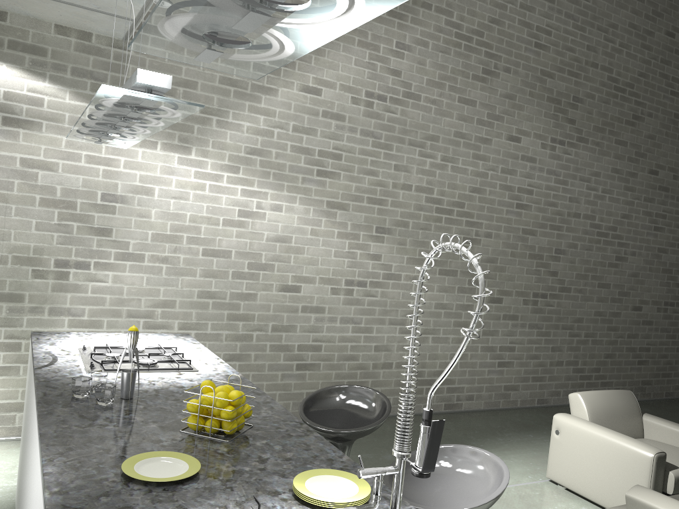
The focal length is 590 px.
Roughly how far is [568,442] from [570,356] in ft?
9.35

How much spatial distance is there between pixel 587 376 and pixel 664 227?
227 centimetres

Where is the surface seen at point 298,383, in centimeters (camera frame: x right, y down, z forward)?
(-37, 116, 530)

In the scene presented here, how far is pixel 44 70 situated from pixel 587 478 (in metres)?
4.83

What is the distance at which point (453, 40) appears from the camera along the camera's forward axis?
5835 mm

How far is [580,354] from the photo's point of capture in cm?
708

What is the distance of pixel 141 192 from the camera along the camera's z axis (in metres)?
4.53

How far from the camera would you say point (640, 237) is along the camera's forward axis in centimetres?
745

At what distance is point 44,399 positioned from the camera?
218cm

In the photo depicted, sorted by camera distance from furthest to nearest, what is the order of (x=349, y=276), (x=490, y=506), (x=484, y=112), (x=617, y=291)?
(x=617, y=291) > (x=484, y=112) > (x=349, y=276) > (x=490, y=506)

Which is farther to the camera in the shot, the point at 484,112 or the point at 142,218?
the point at 484,112

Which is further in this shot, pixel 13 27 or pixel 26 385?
pixel 13 27

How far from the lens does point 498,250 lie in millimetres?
6326

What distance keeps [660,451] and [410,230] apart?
111 inches

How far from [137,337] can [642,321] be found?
7.10m

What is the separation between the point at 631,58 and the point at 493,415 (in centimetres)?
459

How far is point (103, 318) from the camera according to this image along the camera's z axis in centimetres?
447

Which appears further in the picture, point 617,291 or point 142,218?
point 617,291

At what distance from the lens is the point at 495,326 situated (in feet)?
21.0

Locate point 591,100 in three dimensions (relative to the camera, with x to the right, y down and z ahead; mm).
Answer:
(2925, -1792, 6835)

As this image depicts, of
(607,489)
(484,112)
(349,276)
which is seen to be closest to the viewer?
(607,489)

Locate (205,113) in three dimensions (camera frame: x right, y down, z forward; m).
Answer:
(-1.08, -1.13, 4.72)

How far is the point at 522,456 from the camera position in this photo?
5030 mm
